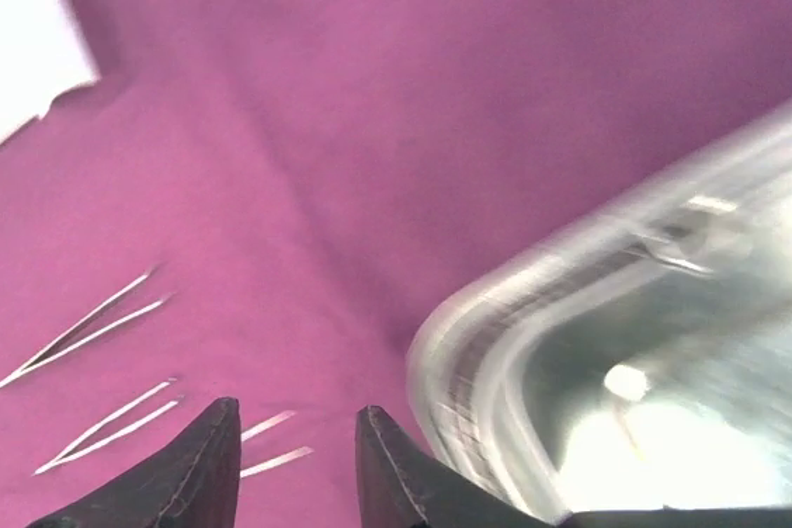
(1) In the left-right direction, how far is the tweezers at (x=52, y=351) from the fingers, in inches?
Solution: left by 4.5
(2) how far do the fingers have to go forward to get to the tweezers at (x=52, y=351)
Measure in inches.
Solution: 3.8
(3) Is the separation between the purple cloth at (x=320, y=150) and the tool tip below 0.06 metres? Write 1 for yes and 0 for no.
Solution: 0
